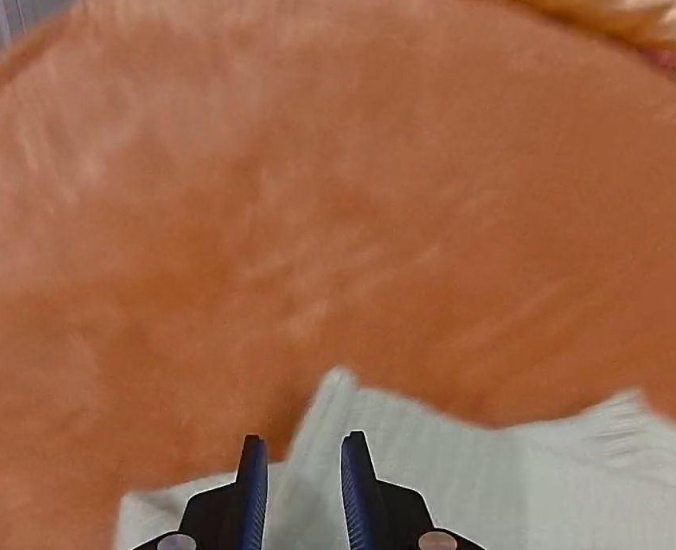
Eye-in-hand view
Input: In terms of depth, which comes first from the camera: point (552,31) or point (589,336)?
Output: point (589,336)
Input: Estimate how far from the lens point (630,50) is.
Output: 67 cm
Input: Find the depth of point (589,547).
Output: 15 cm
